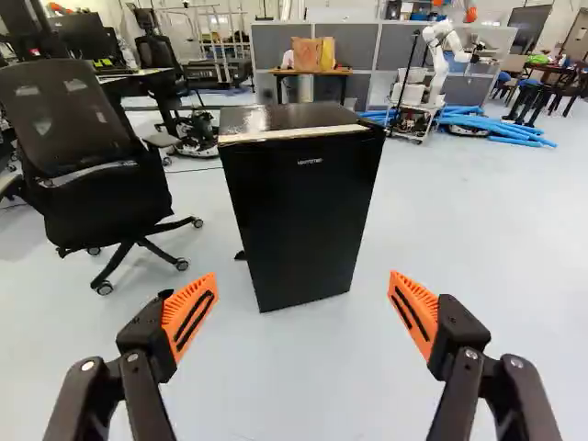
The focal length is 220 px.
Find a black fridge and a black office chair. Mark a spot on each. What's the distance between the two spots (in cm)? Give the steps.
Black fridge: at (303, 216), depth ≈ 71.7 cm
Black office chair: at (92, 152), depth ≈ 90.6 cm
Gap in the image plane ≈ 93.6 cm
Depth gap = 90.6 − 71.7 = 18.9 cm
Distance = √(gap in the image plane² + depth gap²) = √(93.6² + 18.9²) = 95.5 cm
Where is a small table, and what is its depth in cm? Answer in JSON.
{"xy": [312, 72], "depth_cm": 250.5}
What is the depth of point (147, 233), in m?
1.241
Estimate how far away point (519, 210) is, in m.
1.636
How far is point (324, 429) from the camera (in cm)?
71.9
